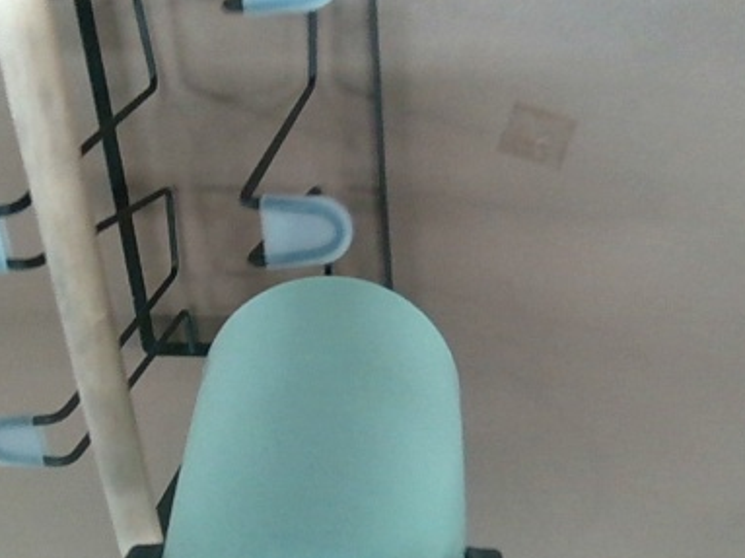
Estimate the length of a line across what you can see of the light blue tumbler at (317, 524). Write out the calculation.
True size ≈ 5.5 cm
Opposite edges: (170, 524), (463, 524)
Size in pixels = 463 − 170 = 293 px
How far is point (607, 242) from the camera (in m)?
0.354
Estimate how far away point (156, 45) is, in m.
0.339
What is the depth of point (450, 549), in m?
0.136
